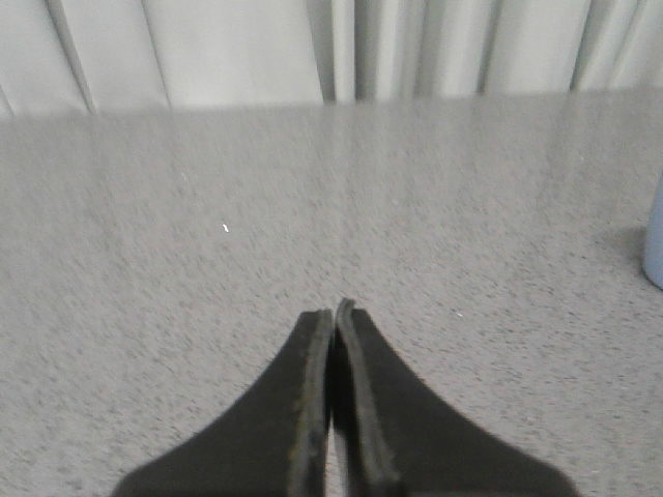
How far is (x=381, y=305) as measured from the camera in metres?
0.350

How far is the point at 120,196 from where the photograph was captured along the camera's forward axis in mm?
470

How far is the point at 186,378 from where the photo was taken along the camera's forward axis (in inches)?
11.72

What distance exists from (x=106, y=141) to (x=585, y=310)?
0.499 meters

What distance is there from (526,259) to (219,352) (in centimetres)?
24.1

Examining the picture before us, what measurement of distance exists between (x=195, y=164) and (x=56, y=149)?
15.6 centimetres

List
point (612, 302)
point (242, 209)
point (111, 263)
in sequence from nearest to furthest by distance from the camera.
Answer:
point (612, 302), point (111, 263), point (242, 209)

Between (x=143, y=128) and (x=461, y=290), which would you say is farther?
(x=143, y=128)

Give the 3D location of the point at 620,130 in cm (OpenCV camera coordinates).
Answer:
(33.9, -11.2, 60.4)

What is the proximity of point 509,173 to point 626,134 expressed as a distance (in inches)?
7.58

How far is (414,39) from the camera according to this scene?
66.5 cm

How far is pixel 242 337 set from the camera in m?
0.325

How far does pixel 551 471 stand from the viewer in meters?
0.061

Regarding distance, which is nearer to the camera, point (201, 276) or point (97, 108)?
point (201, 276)

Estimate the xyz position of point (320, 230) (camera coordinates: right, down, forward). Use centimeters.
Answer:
(-1.0, 0.4, 42.6)

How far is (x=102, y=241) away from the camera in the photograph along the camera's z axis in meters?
0.411

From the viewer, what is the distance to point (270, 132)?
59.2 centimetres

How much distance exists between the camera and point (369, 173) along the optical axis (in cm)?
51.3

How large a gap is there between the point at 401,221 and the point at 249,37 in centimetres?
30.9

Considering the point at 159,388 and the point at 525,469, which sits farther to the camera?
the point at 159,388

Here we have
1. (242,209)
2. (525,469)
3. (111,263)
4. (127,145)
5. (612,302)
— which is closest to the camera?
(525,469)

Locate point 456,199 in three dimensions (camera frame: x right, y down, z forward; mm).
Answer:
(115, -24, 472)

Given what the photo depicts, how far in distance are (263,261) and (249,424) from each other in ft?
1.059
